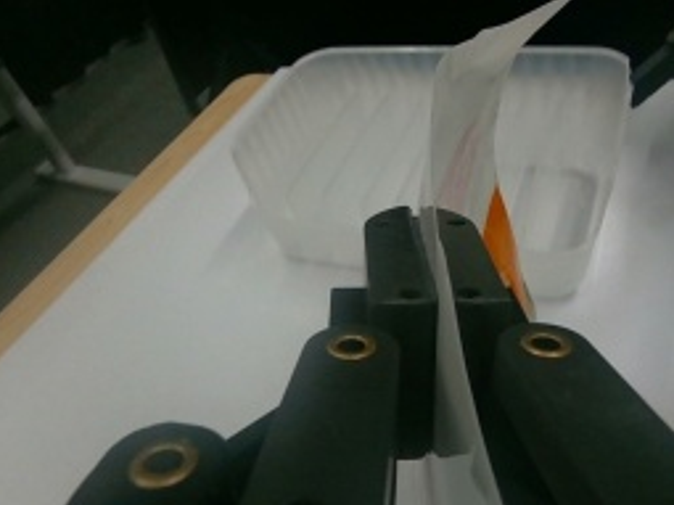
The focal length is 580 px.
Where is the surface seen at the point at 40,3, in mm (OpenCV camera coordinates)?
(-1203, -1013, 2460)

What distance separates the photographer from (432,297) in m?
0.086

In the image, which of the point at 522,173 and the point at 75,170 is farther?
the point at 75,170

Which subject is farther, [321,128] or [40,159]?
[40,159]

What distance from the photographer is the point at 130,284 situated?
1.464ft

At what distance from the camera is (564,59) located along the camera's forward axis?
366mm

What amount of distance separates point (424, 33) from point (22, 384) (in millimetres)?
1193

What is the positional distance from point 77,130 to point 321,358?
8.235ft

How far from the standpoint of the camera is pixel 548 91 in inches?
15.31

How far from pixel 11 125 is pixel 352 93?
7.555ft

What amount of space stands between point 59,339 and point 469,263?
1.301ft

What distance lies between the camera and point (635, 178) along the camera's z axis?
405 millimetres

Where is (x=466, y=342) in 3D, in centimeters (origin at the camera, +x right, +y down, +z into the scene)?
(1.9, 1.3, 8.4)

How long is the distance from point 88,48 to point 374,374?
9.832 feet

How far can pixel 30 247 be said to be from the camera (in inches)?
70.84

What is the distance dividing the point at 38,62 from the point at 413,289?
2.842 meters

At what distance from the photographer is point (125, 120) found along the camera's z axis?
229.7 cm

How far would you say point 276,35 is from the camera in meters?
1.637

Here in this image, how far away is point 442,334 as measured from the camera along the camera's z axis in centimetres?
8.4

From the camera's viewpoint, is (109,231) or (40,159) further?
(40,159)

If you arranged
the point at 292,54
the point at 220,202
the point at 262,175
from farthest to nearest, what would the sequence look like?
1. the point at 292,54
2. the point at 220,202
3. the point at 262,175

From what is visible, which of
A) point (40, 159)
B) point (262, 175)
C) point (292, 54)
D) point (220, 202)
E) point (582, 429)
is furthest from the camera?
point (40, 159)

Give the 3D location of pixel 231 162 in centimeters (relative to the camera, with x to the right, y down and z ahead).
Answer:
(-9.5, -8.1, 53.4)
